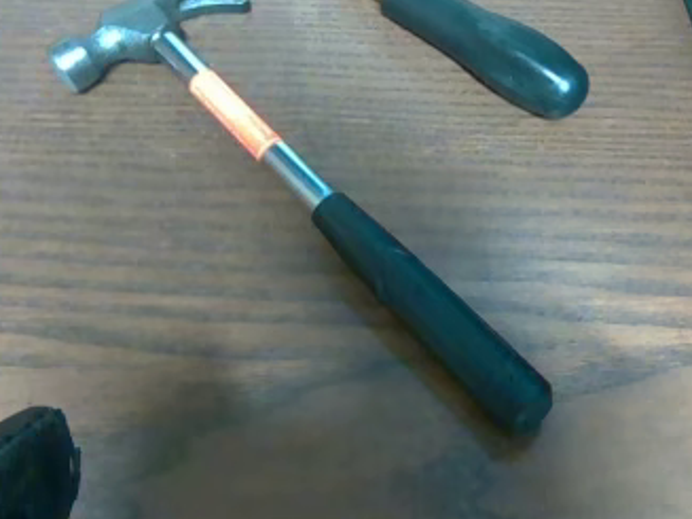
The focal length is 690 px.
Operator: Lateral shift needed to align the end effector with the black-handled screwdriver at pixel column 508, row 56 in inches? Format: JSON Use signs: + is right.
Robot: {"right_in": 1.2}
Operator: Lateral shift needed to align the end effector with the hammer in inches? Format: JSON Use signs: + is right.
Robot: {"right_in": -3.4}
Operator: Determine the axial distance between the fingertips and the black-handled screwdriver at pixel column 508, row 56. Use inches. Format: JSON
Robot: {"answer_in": 5.8}
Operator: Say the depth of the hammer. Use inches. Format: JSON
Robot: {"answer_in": 8.5}
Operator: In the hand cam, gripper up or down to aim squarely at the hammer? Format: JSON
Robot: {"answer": "up"}
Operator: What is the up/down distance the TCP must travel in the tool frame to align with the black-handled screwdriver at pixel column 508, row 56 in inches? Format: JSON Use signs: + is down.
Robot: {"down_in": -0.8}
